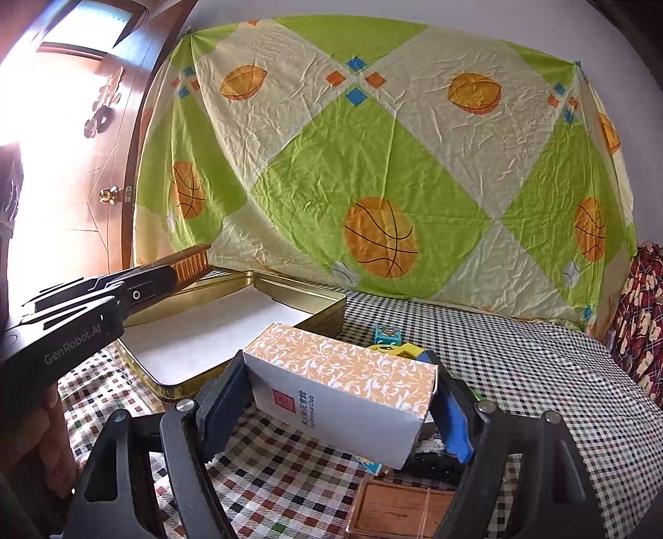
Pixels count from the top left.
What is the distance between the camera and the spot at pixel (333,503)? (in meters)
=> 0.114
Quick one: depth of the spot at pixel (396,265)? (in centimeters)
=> 50.9
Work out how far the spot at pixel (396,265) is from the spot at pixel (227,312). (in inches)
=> 13.2
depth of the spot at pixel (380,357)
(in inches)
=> 3.8
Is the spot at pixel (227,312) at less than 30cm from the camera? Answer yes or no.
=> no
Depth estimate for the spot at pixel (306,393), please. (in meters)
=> 0.090
